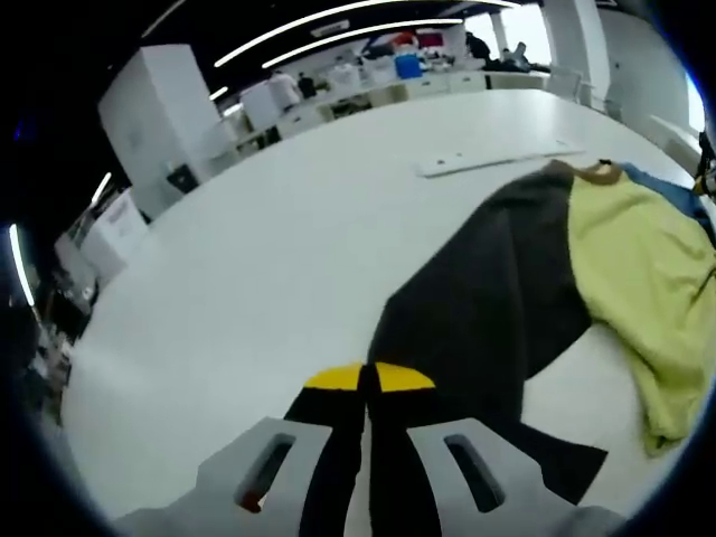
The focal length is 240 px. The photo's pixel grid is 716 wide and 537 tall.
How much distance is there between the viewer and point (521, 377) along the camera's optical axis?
0.095 meters

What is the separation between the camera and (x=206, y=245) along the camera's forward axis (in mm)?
331

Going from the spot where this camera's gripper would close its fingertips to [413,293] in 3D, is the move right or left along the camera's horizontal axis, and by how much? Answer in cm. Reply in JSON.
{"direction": "right", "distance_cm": 3.3}

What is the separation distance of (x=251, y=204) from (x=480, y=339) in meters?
0.401

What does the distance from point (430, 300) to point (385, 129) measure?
0.437m

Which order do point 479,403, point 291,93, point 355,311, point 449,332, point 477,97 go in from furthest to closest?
point 291,93 > point 477,97 > point 355,311 > point 449,332 > point 479,403

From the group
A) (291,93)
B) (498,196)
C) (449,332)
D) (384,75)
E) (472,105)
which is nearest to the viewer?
(449,332)

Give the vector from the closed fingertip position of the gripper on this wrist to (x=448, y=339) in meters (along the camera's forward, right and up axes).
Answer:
(-0.002, 0.048, 0.008)

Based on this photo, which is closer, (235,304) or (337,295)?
(337,295)

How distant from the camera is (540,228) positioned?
152mm

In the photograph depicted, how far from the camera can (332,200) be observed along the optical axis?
0.922ft

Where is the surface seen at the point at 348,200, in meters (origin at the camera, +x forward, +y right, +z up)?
(0.270, -0.022, 0.074)

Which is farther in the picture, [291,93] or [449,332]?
[291,93]

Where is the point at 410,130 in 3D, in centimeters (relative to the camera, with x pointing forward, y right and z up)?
(40.3, 8.3, 25.9)

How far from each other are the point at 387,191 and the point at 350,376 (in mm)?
210

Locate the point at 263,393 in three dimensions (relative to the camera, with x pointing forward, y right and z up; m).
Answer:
(0.133, -0.070, -0.088)

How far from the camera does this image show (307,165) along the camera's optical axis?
0.420m

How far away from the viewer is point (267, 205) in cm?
34.3

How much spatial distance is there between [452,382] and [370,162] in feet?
1.020

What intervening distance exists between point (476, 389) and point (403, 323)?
5.8 cm

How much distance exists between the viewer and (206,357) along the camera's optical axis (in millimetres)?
168

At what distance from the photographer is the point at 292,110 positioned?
6.132 ft

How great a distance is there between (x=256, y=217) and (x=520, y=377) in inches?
14.21

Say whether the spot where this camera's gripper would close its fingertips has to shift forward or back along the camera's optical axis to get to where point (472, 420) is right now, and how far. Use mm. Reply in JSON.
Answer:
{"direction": "back", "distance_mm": 66}

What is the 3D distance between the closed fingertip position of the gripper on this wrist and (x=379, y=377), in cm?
3.2

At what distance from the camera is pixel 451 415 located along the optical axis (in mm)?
64

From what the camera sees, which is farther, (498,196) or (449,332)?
(498,196)
